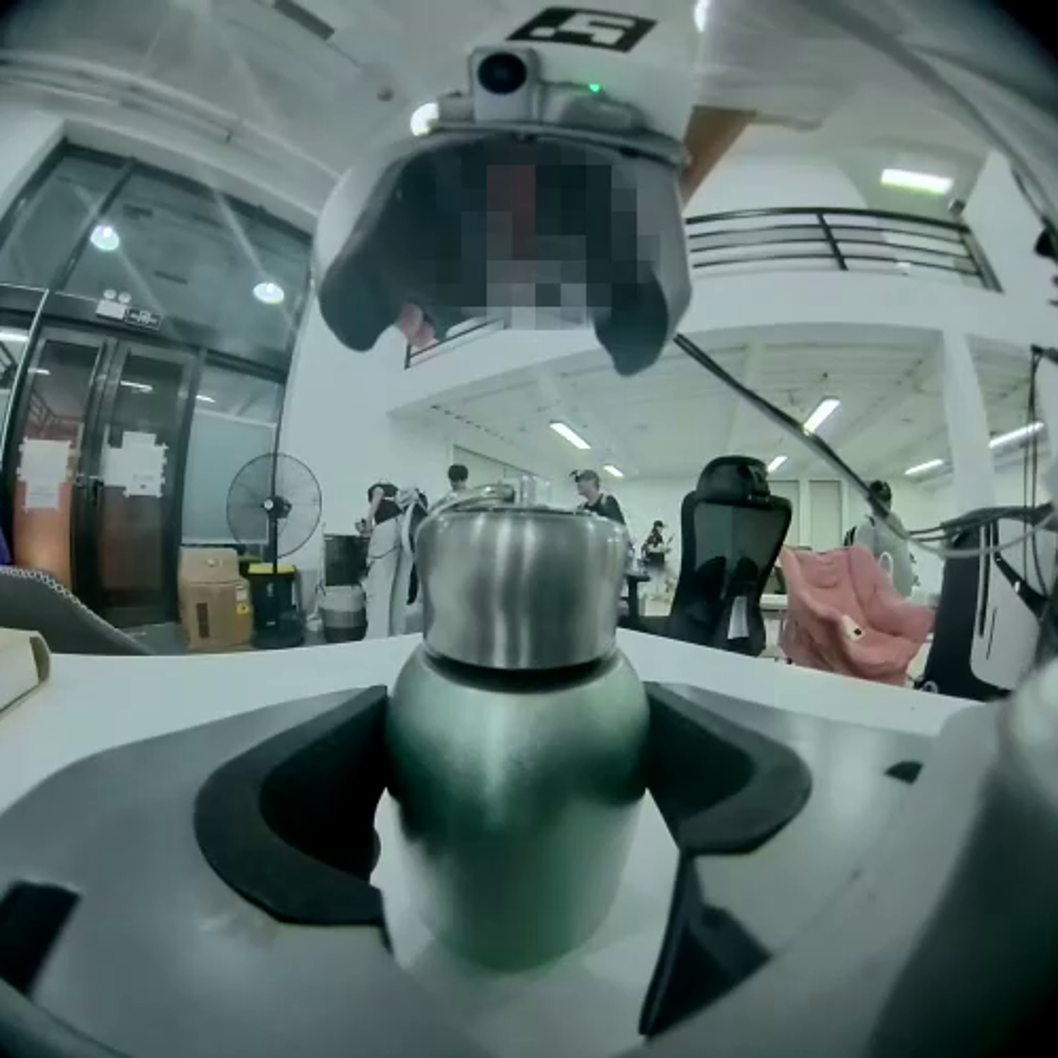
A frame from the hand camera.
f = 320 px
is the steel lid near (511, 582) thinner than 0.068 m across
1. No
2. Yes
2. Yes
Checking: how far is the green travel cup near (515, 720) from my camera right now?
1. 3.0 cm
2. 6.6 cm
2. 6.6 cm
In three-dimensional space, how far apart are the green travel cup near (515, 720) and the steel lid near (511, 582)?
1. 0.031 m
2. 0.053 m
1. 0.031 m
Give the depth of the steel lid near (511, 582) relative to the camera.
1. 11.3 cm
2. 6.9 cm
2. 6.9 cm
